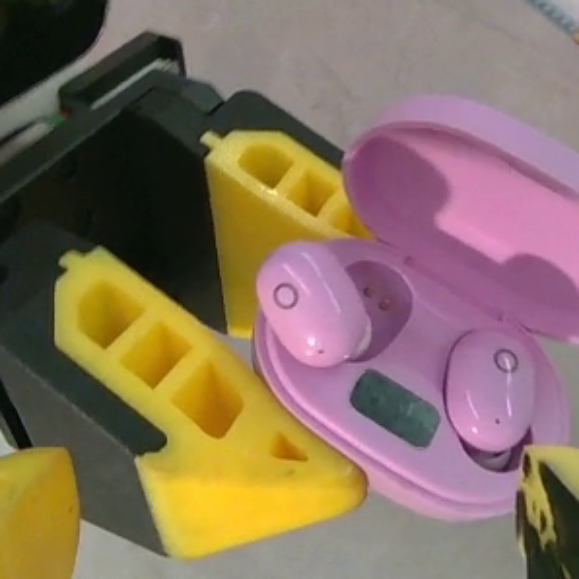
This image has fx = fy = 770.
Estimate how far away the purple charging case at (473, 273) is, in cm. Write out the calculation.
True size ≈ 6.1 cm
Endpoints: (338, 450), (569, 149)
Size in pixels = √((569 - 338)² + (450 - 149)²) = 379 px
Distance from the camera = focal length × true size / size in pixels = 770 × 6.1 / 379 = 12.4 cm
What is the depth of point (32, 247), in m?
0.144
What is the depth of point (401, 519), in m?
0.392
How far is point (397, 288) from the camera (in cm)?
14.4
